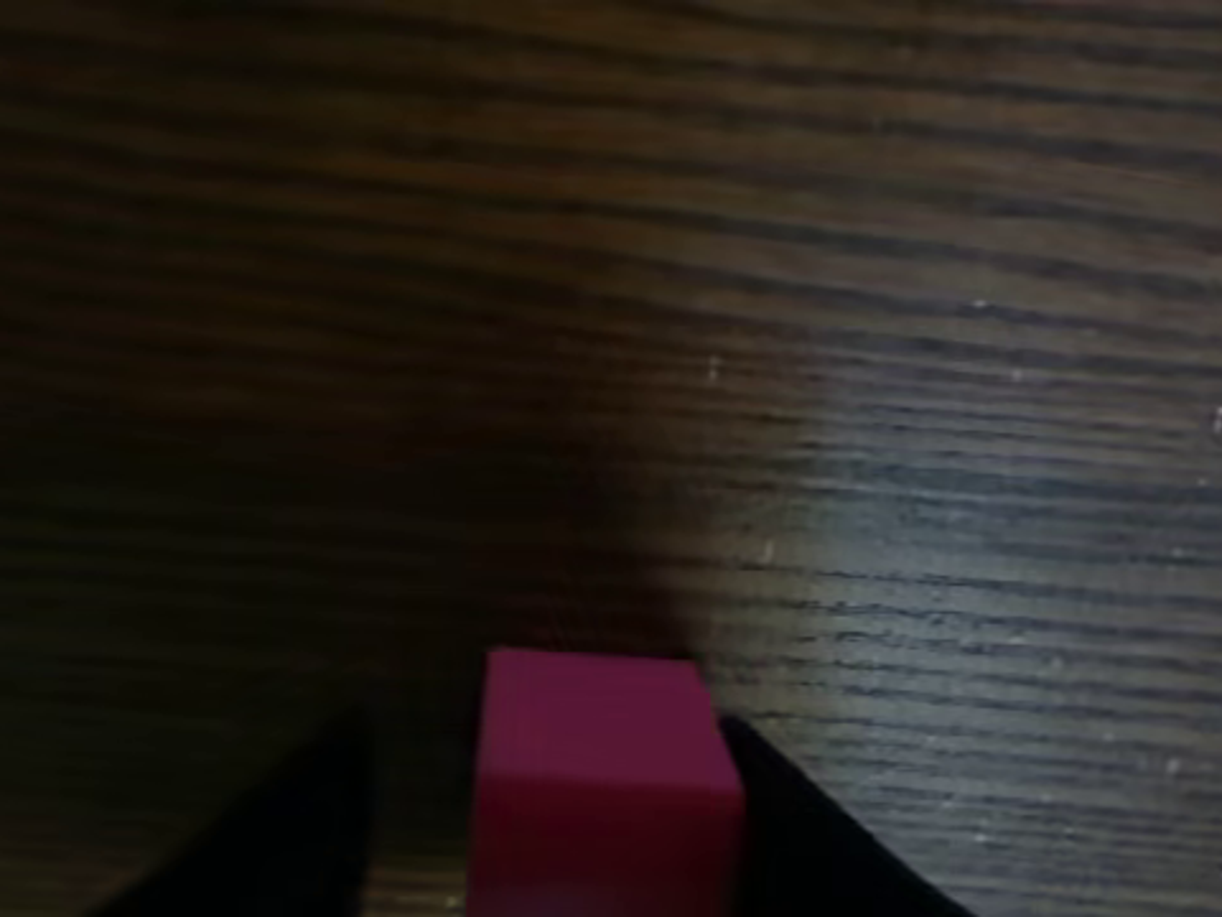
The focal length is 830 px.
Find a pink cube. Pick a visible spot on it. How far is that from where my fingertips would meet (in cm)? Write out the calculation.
Where the fingertips would meet: at (531, 766), depth ≈ 9.6 cm
Pink cube: at (607, 793), depth ≈ 7.5 cm
Forward = object depth − fingertip depth = 7.5 − 9.6 = -2.1 cm
Right of the fingertips ≈ 0.7 cm
Down from the fingertips ≈ -0.5 cm
Straight-line distance = √(forward² + right² + down²) = √((-2.1)² + 0.7² + (-0.5)²) = 2.3 cm
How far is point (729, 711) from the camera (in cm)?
10.4
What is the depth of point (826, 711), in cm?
10.4
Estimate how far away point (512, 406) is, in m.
0.10
